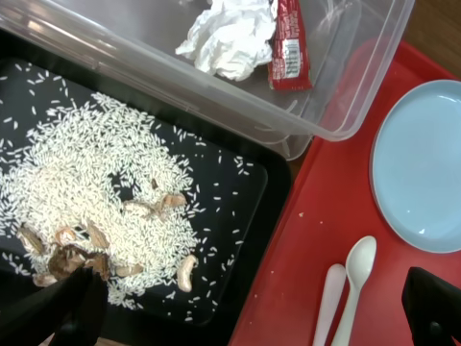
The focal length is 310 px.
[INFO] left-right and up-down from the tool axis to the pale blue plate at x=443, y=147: 8.5 inches right / 2.2 inches down.
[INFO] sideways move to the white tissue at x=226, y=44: 0.9 inches left.
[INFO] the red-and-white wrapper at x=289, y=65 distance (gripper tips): 9.0 inches.
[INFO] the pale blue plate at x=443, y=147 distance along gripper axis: 10.3 inches.
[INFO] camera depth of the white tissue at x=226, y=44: 10.2 inches.
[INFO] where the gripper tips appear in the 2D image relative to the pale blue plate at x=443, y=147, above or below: Below.
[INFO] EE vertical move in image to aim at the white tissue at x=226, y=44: Up.
